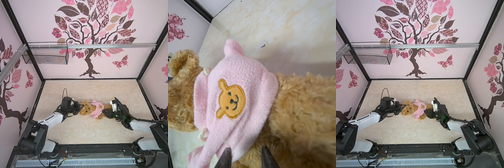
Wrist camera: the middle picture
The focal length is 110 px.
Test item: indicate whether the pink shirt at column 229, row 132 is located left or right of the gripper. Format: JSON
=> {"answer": "left"}
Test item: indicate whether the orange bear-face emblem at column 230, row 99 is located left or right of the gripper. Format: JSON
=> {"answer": "left"}
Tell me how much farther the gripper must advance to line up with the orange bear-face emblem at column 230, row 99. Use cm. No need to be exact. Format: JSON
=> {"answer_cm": 3}
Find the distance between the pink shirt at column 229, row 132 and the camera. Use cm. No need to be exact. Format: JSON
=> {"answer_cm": 10}
